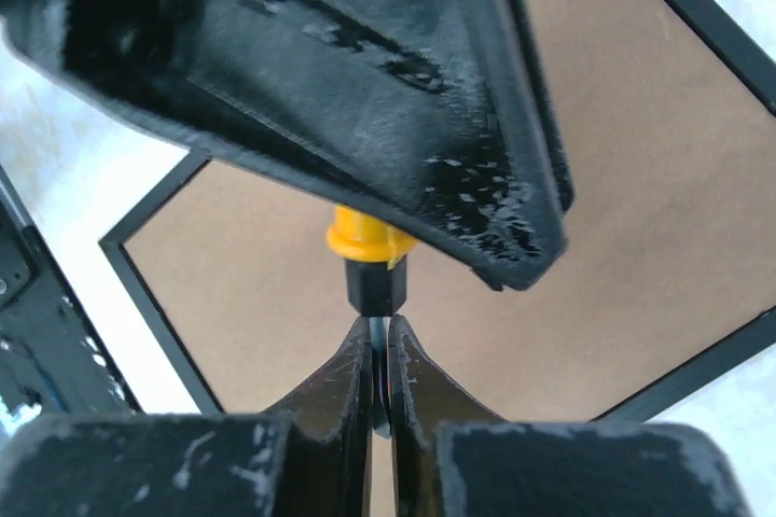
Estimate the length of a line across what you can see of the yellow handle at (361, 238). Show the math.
Physical span ≈ 1.7 cm
Edges: (330, 227), (405, 255)
Apparent span = √((405 - 330)² + (255 - 227)²) = 80 px
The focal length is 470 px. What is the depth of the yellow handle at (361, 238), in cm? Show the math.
Depth = focal length × physical span / apparent span = 470 × 1.7 / 80 = 10.0 cm
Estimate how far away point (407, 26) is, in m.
0.06
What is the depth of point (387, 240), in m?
0.10
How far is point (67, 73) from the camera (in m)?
0.06
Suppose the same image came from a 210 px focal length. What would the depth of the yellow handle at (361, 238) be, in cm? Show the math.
Depth = focal length × physical span / apparent span = 210 × 1.7 / 80 = 4.5 cm
